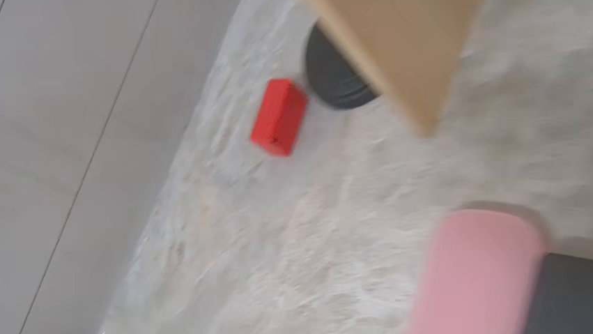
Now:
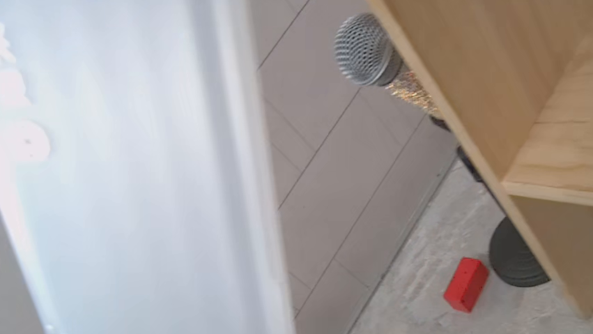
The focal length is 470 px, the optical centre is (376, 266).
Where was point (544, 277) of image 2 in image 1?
[371, 88]
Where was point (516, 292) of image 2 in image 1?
[342, 117]
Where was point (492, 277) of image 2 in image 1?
[312, 102]
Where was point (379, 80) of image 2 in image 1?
out of view
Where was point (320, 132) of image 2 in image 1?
out of view
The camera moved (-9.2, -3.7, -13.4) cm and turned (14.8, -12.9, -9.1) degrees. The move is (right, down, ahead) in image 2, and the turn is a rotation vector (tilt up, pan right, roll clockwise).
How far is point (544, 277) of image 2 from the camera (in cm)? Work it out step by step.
Same point in image 1: (371, 88)
Lens distortion: small, but non-square pixels can throw off triangulation
Estimated depth ≈ 54.2 cm
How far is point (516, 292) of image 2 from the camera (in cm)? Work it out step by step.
Same point in image 1: (342, 117)
Lens distortion: small, but non-square pixels can throw off triangulation
Estimated depth ≈ 56.4 cm
